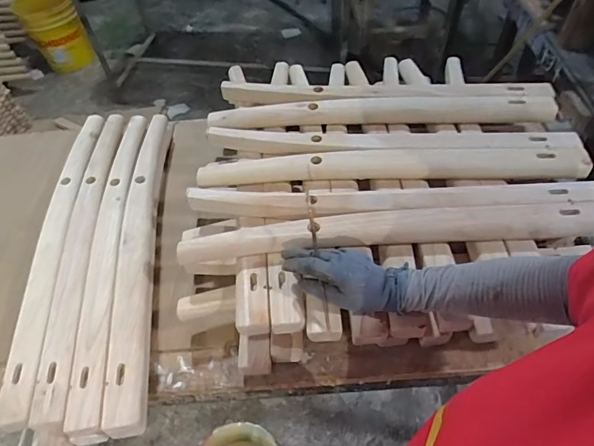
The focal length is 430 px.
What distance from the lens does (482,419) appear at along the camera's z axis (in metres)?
0.28

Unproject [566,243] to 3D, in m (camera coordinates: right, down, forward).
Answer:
(0.403, 0.030, 0.640)

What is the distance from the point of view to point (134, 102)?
245.3cm

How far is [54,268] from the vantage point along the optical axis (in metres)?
0.66

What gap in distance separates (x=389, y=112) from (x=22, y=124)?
1.99m

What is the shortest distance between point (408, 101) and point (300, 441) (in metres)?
1.04

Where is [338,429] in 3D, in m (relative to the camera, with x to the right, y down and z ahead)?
(0.128, 0.636, 1.314)

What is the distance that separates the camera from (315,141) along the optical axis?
28.17 inches

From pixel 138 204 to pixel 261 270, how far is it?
0.29 meters

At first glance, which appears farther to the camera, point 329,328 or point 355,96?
point 355,96

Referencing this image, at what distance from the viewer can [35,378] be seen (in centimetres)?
55.9

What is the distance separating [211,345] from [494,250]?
0.43 m

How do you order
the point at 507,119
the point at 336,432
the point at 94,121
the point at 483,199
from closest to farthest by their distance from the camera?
the point at 483,199 → the point at 507,119 → the point at 94,121 → the point at 336,432

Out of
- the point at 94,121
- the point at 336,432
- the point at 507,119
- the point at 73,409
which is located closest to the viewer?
the point at 73,409

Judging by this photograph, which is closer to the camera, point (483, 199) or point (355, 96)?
point (483, 199)

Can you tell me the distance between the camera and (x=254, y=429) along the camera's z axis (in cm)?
42.5

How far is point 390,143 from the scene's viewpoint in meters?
0.70

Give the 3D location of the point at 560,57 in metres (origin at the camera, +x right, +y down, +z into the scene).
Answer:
(0.617, -0.388, 1.000)

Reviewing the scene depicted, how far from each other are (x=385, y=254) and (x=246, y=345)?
0.23m

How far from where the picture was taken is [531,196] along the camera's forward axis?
2.027 feet

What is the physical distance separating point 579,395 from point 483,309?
0.807 feet

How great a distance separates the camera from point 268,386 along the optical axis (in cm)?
61.4

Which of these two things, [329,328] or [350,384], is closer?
[329,328]
